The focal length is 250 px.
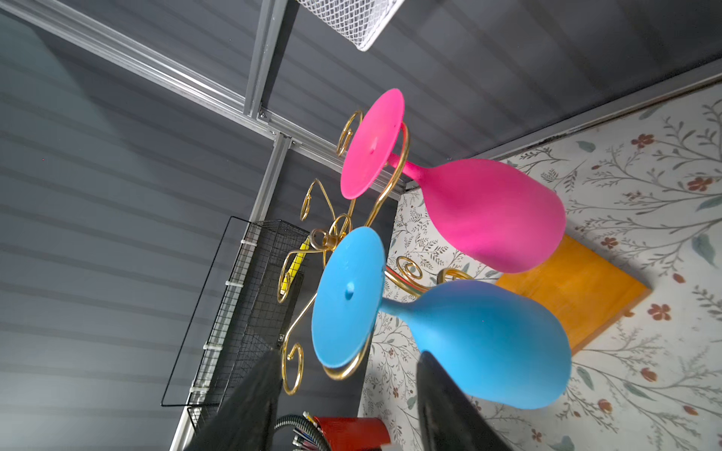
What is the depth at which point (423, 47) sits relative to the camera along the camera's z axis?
37.3 centimetres

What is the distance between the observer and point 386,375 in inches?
22.99

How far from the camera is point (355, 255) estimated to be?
158 mm

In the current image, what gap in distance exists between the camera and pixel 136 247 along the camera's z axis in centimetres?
50.5

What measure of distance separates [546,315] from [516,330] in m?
0.04

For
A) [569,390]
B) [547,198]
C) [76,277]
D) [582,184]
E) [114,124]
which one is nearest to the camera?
[547,198]

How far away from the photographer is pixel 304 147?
674 mm

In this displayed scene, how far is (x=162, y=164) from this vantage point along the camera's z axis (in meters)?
0.54

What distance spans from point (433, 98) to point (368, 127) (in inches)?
13.14

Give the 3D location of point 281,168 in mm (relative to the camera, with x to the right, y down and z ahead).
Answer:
(-178, -128, 656)

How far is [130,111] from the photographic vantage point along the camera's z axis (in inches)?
20.66

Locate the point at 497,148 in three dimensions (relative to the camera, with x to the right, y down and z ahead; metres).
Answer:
(0.303, -0.139, 0.517)

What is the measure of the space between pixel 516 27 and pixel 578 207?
0.789 feet

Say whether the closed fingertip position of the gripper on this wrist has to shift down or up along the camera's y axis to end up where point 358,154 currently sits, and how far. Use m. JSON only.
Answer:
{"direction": "up", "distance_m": 0.098}

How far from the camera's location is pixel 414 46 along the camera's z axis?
375 millimetres

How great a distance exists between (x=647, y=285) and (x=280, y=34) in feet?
1.89

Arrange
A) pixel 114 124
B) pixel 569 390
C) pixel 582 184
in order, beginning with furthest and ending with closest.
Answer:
pixel 114 124 > pixel 582 184 > pixel 569 390

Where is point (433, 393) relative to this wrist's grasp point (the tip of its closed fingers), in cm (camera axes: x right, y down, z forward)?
(2.4, -0.2, -1.9)

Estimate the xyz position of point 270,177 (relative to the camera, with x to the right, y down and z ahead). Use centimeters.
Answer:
(-19.5, -10.0, 62.4)

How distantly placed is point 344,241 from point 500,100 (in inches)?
16.26

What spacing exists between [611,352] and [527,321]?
0.23 meters

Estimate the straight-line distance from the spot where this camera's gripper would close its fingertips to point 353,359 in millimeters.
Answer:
25

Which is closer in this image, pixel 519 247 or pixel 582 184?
pixel 519 247

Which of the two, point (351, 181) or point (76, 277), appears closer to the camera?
point (351, 181)

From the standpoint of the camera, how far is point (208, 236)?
564mm

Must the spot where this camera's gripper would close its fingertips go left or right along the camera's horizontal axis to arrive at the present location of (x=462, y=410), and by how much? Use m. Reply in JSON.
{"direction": "right", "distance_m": 0.028}

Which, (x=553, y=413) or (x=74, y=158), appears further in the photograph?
(x=74, y=158)
